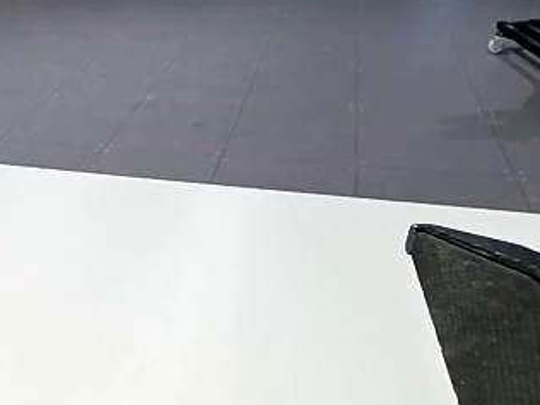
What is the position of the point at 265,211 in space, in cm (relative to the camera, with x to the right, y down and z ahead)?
(-0.4, 0.7, 43.1)

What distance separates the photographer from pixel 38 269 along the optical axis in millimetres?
366

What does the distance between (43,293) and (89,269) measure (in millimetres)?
37

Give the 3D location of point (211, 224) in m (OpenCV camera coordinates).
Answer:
(-0.048, 0.018, 0.414)

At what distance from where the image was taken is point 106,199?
0.44 meters

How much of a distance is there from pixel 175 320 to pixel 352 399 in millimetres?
115

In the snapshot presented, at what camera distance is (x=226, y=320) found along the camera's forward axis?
0.33 metres

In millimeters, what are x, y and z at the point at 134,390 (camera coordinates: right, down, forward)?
(-77, 107, 289)

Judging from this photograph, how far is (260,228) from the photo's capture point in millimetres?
411

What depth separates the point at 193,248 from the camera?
39.0 centimetres

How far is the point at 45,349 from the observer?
30.8cm

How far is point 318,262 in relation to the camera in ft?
1.25

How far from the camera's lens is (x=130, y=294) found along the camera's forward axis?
349mm

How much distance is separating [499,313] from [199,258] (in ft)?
1.03

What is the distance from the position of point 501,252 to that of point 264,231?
33.1 centimetres

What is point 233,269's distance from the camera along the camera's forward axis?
0.37 meters

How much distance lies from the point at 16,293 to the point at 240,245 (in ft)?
0.55
